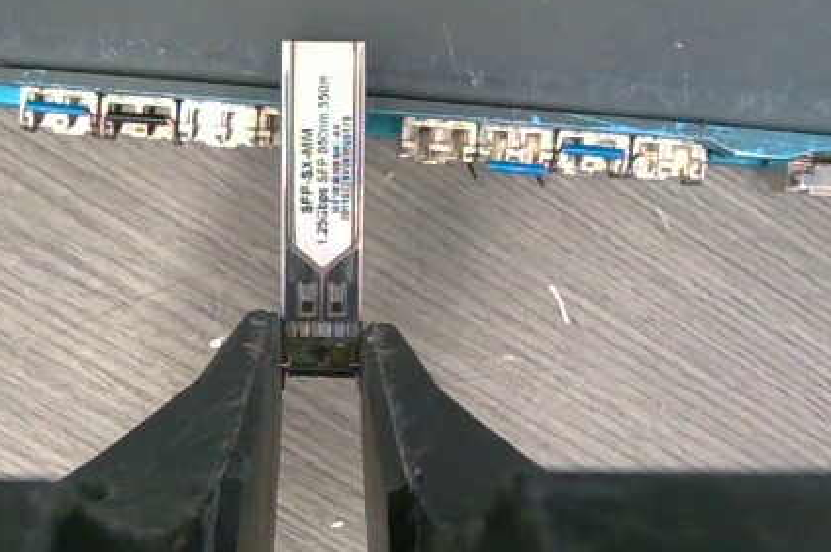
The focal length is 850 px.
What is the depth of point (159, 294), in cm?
18.6
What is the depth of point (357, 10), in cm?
14.1
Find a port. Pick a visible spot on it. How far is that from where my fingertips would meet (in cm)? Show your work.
Where the fingertips would meet: at (321, 340), depth ~ 14.9 cm
Port: at (57, 110), depth ~ 14.9 cm
Ahead = object depth - fingertip depth = 14.9 - 14.9 = 0.0 cm
Right of the fingertips ~ -4.7 cm
Down from the fingertips ~ -4.0 cm
Straight-line distance = sqrt(ahead**2 + right**2 + down**2) = sqrt(0.0**2 + (-4.7)**2 + (-4.0)**2) = 6.2 cm
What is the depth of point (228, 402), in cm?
10.3
